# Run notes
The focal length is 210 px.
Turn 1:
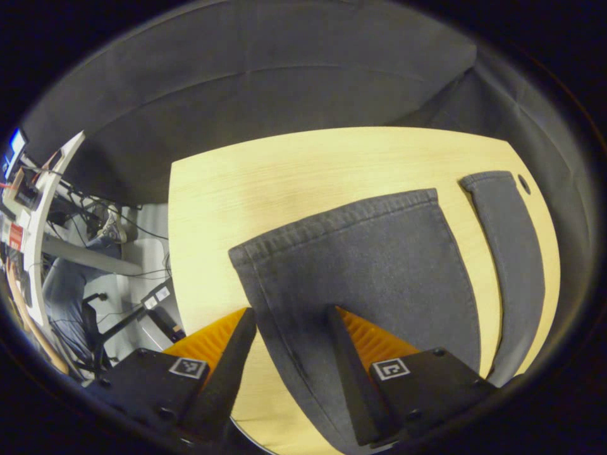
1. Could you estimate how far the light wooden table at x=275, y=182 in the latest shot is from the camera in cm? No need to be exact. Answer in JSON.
{"answer_cm": 19}
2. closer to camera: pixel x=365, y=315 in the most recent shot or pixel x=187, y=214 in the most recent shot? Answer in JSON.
{"answer": "pixel x=365, y=315 in the most recent shot"}
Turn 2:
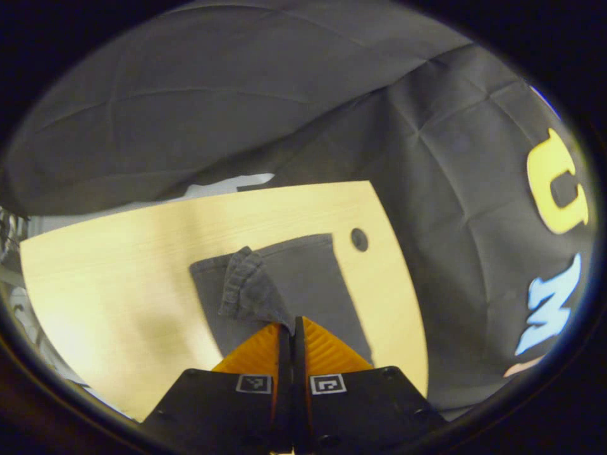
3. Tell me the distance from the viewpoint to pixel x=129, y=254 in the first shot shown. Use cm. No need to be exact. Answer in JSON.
{"answer_cm": 89}
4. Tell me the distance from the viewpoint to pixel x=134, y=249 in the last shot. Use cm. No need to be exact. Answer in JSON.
{"answer_cm": 21}
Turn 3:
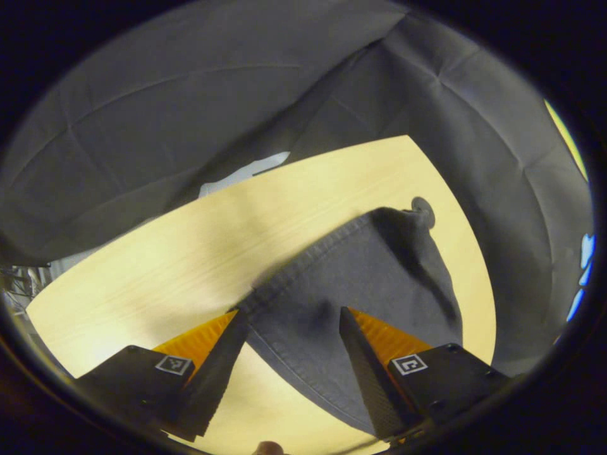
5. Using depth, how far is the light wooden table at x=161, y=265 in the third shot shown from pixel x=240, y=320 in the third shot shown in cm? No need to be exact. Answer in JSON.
{"answer_cm": 9}
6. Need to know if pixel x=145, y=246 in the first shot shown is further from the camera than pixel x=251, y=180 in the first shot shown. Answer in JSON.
{"answer": true}
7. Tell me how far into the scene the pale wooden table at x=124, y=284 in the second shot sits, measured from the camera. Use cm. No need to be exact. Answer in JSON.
{"answer_cm": 19}
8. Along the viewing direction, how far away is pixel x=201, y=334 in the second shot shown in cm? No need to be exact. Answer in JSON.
{"answer_cm": 22}
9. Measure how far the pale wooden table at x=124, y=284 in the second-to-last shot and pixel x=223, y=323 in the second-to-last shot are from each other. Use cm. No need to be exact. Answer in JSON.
{"answer_cm": 16}
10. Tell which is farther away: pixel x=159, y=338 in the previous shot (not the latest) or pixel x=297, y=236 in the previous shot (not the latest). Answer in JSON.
{"answer": "pixel x=297, y=236 in the previous shot (not the latest)"}
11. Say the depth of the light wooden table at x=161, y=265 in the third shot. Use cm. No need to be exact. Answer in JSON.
{"answer_cm": 14}
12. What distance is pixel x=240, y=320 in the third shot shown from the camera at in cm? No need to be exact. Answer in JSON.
{"answer_cm": 13}
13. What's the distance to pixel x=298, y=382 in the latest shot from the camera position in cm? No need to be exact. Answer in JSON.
{"answer_cm": 14}
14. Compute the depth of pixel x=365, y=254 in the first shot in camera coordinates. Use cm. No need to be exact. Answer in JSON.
{"answer_cm": 17}
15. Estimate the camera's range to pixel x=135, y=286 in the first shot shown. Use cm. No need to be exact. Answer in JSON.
{"answer_cm": 84}
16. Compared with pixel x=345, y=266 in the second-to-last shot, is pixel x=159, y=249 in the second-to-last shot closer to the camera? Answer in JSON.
{"answer": true}
